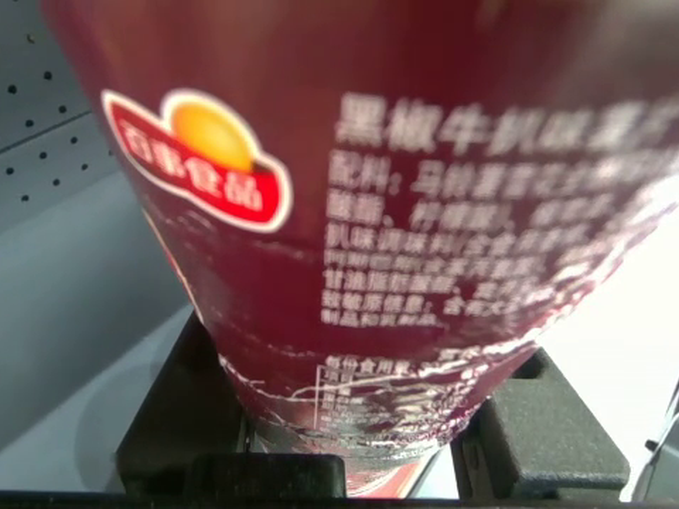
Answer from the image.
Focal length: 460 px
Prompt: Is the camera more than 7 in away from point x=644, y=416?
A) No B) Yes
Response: B

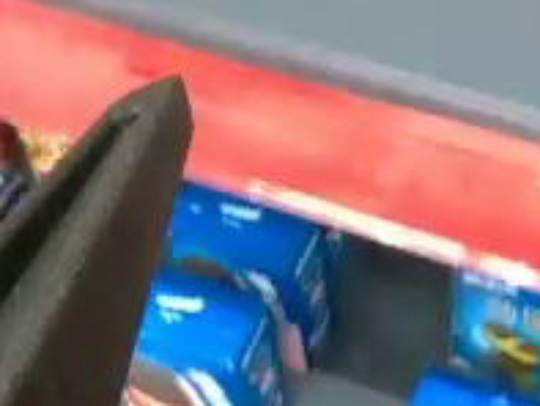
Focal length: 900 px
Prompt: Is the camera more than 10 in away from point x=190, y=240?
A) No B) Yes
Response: B

